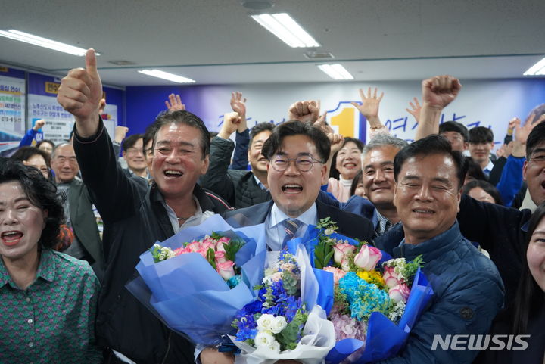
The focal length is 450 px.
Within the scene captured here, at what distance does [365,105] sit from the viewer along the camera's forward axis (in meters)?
3.56

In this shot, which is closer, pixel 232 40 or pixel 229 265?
pixel 229 265

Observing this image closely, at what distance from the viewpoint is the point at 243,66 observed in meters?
7.39

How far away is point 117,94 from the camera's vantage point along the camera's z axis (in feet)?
33.2

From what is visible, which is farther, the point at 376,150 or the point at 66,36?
the point at 66,36

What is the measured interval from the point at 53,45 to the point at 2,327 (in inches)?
214

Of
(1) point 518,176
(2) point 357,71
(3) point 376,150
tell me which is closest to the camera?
(3) point 376,150

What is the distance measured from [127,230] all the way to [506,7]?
413 cm

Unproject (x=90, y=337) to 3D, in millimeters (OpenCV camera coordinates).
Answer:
(-680, 579, 1696)

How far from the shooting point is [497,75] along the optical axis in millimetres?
7805

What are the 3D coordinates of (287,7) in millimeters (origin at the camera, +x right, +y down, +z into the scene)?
(140, -1648, 4301)

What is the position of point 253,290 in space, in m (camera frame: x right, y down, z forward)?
(-0.05, 0.30, 1.24)

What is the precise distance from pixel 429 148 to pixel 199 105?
862 centimetres

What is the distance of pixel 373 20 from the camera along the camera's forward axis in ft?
15.4

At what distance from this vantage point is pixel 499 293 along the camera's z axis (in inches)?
49.7

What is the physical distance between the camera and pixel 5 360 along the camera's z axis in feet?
5.37

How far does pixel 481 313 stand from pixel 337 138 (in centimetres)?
199

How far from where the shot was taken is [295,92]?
9.23 metres

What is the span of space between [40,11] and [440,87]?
13.7 feet

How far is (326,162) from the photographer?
1982mm

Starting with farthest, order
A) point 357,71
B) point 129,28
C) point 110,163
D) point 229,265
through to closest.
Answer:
point 357,71 > point 129,28 > point 110,163 > point 229,265

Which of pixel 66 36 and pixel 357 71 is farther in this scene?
pixel 357 71

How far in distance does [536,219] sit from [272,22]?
4.04 m
